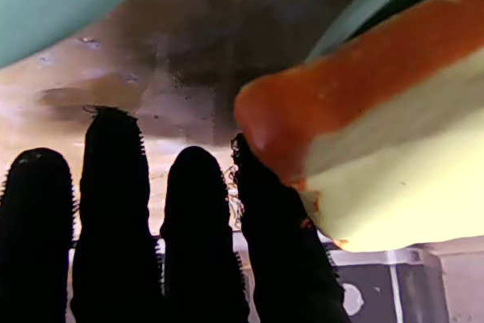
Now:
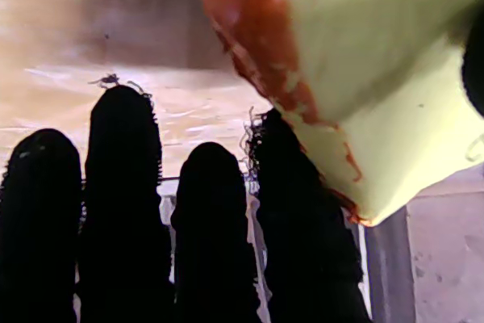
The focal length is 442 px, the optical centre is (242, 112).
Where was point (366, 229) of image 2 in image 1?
[400, 288]
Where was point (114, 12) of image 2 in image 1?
[167, 98]
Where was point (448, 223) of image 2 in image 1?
out of view
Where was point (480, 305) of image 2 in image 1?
out of view
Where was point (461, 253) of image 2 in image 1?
out of view
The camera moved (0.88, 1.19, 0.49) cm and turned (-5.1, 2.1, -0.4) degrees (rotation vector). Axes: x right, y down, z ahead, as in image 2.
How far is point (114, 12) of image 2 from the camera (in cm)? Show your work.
Match in image 1: (167, 98)
Lens distortion: small
Without the rotation = (167, 98) rotated by (5.1, -2.1, 0.4) degrees = (150, 58)
Disparity in y = 58 − 12 = 46 px
Pixels from centre = 58 − 112 = -54 px
Depth = (focal length × move down − pixels from centre × move ahead) / disparity = (442 × 1.19 − (-54) × 0.49) / 46 = (525.98 − (-26.46)) / 46 = 552.44 / 46 = 12.0 cm
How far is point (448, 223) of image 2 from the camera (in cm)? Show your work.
Match in image 1: out of view, so can't triangulate
Depth ≈ 31.9 cm
